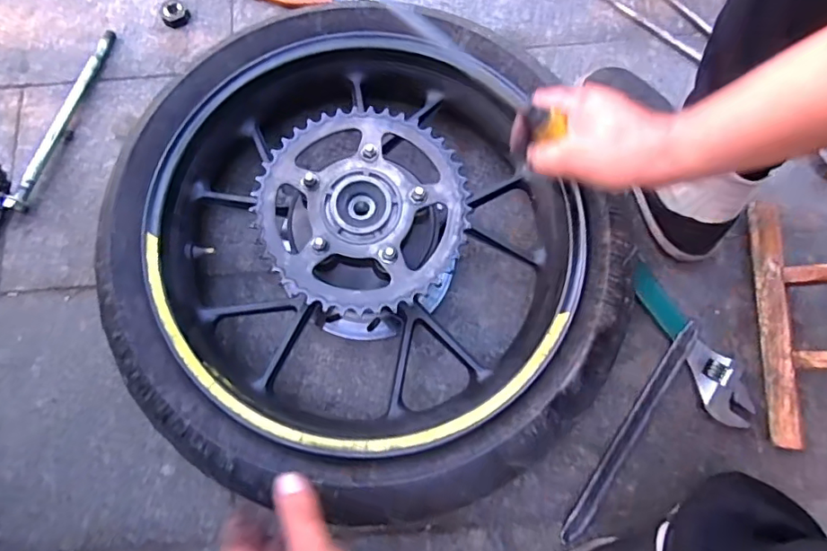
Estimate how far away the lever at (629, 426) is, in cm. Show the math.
Edge pixels: (693, 322), (564, 544)
Real span: about 29.0 cm
Span in pixels = sqrt((693 - 564)^2 + (544 - 322)^2) = 257 px
Focal length: about 520 px
Distance from the camera = focal length * real span / span in pixels = 520 * 29.0 / 257 = 58.7 cm
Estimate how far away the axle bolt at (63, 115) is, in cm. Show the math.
Edge pixels: (115, 32), (10, 209)
Real span: about 28.0 cm
Span in pixels = sqrt((115 - 10)^2 + (209 - 32)^2) = 206 px
Distance from the camera = focal length * real span / span in pixels = 520 * 28.0 / 206 = 70.7 cm
